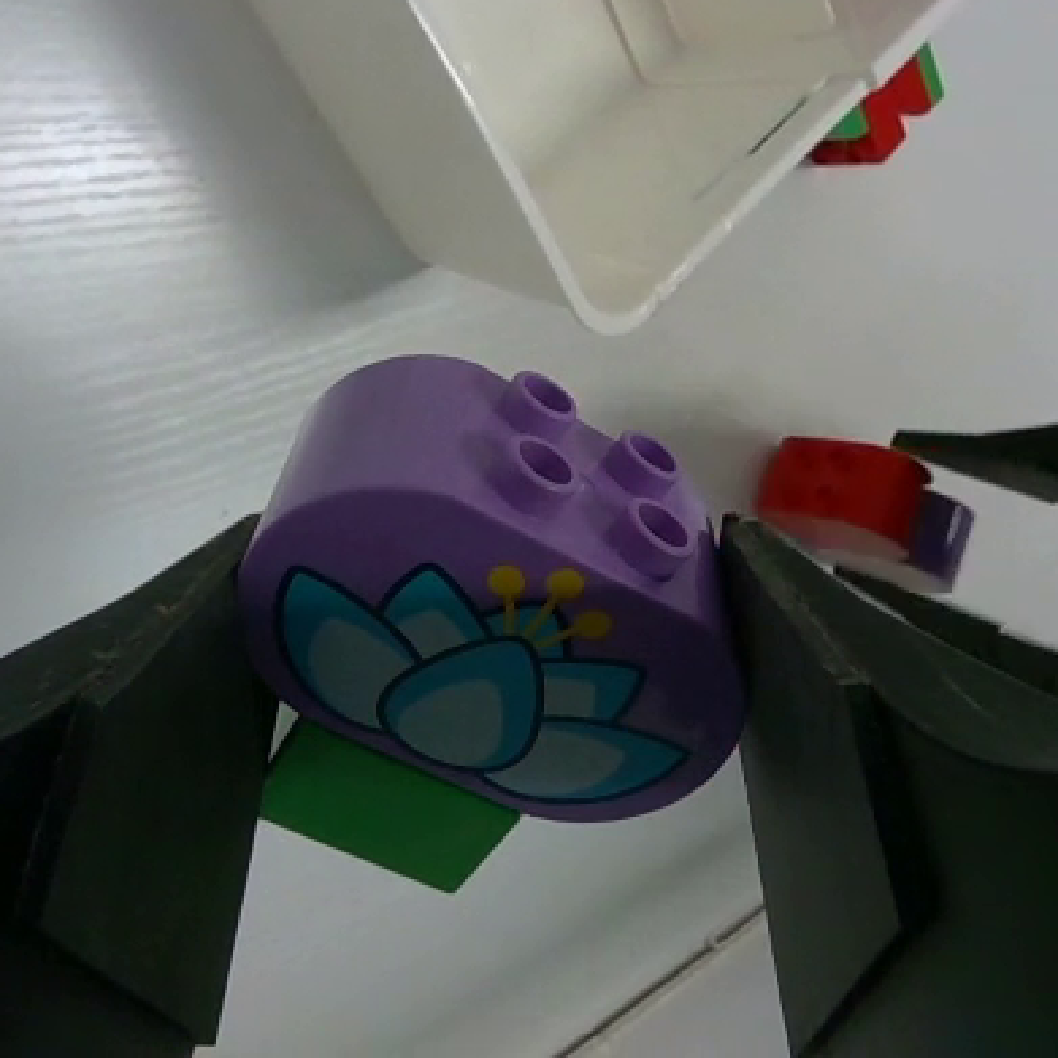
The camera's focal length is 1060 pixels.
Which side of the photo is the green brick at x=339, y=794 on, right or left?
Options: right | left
left
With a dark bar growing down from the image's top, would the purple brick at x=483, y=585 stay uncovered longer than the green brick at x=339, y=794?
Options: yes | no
no
